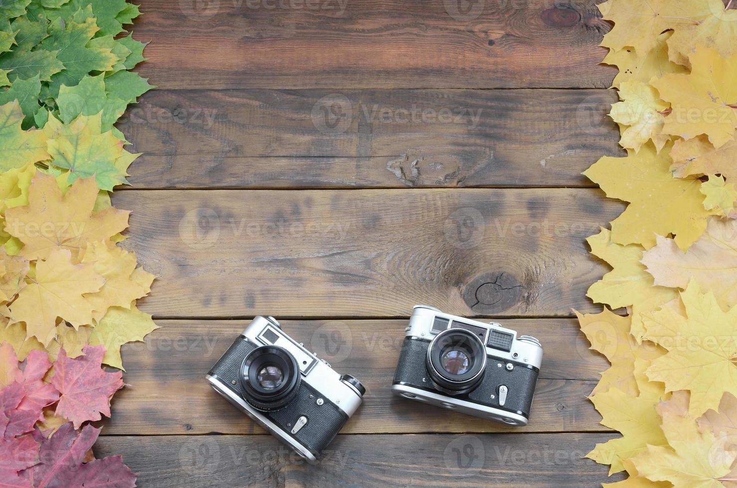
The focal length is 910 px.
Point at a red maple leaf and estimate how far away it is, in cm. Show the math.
Location: (84, 385)
Endpoints: (78, 427), (86, 346)
Size in pixels = √((86 - 78)² + (427 - 346)²) = 81 px
Physical size ≈ 8.3 cm
Depth = focal length × physical size / size in pixels = 910 × 8.3 / 81 = 93.2 cm
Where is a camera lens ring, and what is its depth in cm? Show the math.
Location: (457, 354)
Endpoints: (454, 394), (457, 327)
Size in pixels = √((457 - 454)² + (394 - 327)²) = 67 px
Physical size ≈ 6.4 cm
Depth = focal length × physical size / size in pixels = 910 × 6.4 / 67 = 86.9 cm
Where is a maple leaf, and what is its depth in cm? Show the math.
Location: (650, 197)
Endpoints: (600, 159), (700, 234)
Size in pixels = √((700 - 600)² + (234 - 159)²) = 125 px
Physical size ≈ 13.2 cm
Depth = focal length × physical size / size in pixels = 910 × 13.2 / 125 = 96.1 cm
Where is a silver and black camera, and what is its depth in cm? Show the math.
Location: (285, 388)
Endpoints: (229, 348), (341, 427)
Size in pixels = √((341 - 229)² + (427 - 348)²) = 137 px
Physical size ≈ 13.4 cm
Depth = focal length × physical size / size in pixels = 910 × 13.4 / 137 = 89.0 cm
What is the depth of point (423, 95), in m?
1.015
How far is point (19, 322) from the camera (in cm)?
92.8
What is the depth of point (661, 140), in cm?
97.3
